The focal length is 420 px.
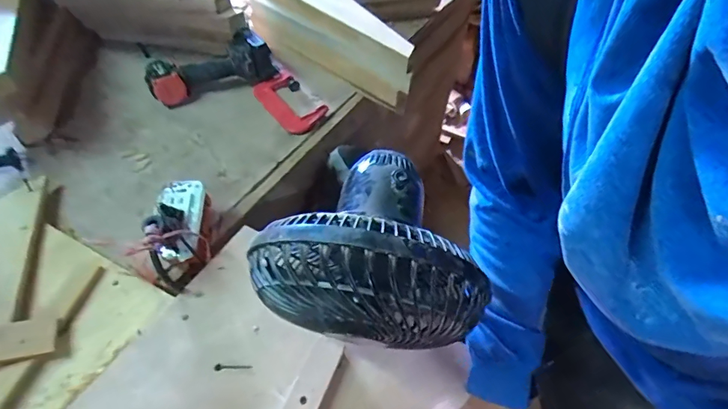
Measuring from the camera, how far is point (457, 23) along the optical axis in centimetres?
132.4

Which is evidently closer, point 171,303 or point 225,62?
point 171,303

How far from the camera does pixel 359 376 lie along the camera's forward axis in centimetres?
48.4

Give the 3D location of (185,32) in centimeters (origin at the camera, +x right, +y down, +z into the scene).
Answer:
(-34.7, -33.3, 81.8)

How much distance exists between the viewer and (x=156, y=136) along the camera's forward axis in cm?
71.8

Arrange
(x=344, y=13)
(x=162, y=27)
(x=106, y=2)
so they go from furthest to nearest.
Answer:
1. (x=344, y=13)
2. (x=162, y=27)
3. (x=106, y=2)

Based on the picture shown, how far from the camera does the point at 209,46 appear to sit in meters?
0.865

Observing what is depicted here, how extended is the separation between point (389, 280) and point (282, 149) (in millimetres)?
498

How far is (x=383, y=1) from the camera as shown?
976 mm

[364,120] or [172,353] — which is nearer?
[172,353]

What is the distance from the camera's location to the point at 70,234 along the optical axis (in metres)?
0.580

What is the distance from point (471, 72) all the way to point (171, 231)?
181.5 cm

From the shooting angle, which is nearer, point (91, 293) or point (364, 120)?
point (91, 293)

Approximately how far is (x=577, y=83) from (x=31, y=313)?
0.586m

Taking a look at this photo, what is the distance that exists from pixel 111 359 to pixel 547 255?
494 mm

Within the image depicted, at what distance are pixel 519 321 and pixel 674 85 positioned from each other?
301mm

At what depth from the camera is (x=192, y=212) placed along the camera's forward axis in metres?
0.559

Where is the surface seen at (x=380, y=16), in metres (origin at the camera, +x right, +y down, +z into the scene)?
(0.039, -0.437, 0.983)

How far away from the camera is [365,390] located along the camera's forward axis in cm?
47.8

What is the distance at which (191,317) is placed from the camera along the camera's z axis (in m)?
0.502

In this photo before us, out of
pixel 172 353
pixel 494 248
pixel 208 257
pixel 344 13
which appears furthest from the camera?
pixel 344 13

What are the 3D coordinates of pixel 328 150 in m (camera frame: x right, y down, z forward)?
(-0.067, -0.102, 0.791)

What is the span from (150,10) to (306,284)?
710 mm
